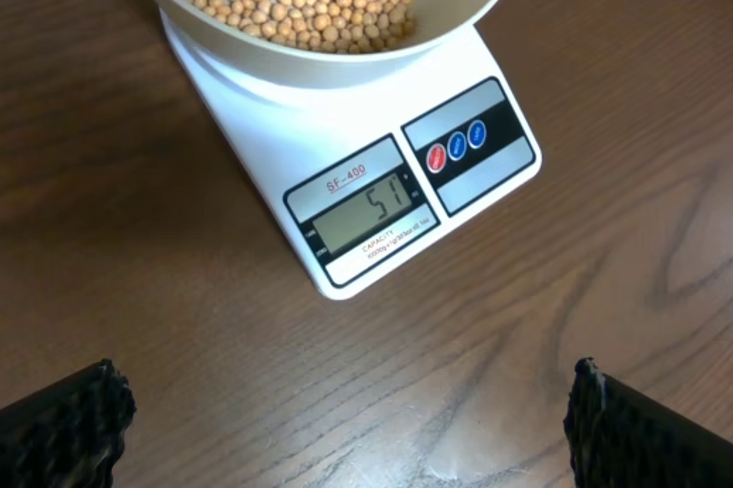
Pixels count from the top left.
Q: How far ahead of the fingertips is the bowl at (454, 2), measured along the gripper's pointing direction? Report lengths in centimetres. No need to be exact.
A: About 14 cm.
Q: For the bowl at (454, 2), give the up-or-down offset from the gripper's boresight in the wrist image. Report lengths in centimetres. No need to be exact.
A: Up by 8 cm.
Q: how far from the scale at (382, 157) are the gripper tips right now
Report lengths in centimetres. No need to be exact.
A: About 16 cm.
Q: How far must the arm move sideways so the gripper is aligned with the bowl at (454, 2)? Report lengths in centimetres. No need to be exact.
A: Right by 4 cm.
